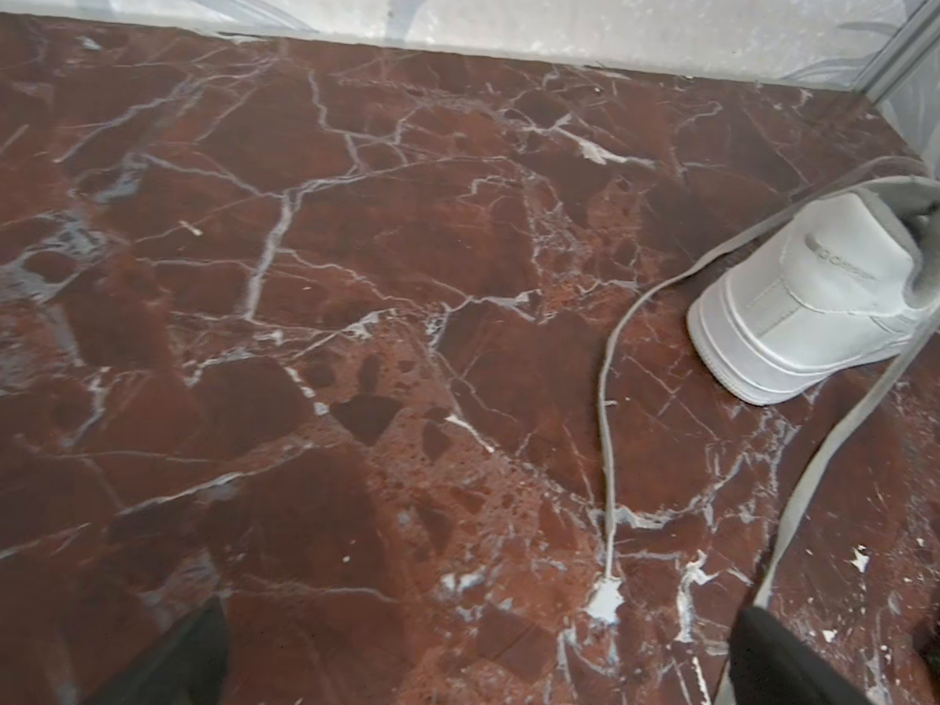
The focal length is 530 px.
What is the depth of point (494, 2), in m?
0.44
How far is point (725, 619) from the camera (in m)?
0.24
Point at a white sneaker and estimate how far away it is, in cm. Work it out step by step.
Pixel: (827, 300)
Edges: (800, 210), (862, 363)
Apparent size = sqrt((862 - 800)^2 + (363 - 210)^2) = 165 px
Physical size: about 8.5 cm
Depth = focal length * physical size / apparent size = 530 * 8.5 / 165 = 27.3 cm
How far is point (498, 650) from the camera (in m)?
0.21
